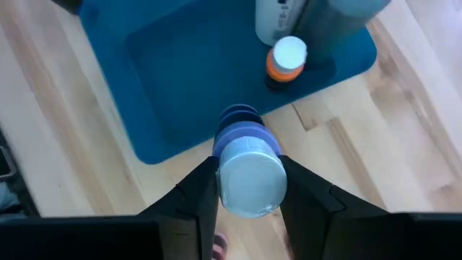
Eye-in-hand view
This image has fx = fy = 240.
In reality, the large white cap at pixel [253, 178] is 2.5 centimeters wide.
